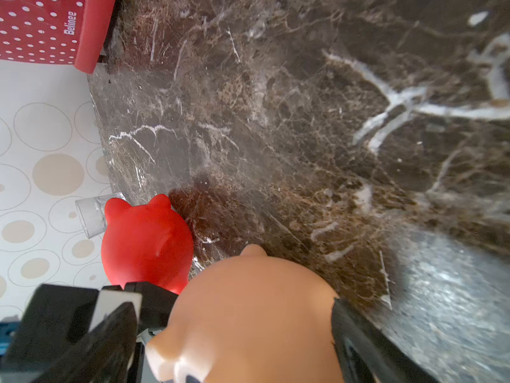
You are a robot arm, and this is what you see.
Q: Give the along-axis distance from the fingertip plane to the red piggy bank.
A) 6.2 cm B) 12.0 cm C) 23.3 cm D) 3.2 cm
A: B
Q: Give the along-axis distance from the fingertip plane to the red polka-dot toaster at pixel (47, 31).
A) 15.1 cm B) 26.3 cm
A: B
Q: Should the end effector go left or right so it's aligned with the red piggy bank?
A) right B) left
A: B
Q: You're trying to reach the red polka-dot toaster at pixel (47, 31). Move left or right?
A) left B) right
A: A
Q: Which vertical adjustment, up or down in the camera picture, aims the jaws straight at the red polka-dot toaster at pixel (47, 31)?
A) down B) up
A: B
